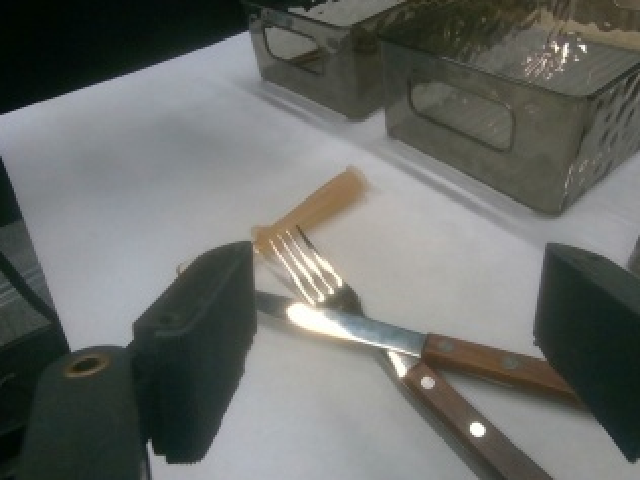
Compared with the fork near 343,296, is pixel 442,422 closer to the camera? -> yes
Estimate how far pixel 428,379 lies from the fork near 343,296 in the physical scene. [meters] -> 0.067m
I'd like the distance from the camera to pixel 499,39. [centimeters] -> 36.8cm
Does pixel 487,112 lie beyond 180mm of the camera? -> yes
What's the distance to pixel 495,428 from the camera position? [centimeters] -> 16.3cm
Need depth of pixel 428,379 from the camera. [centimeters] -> 18.2cm
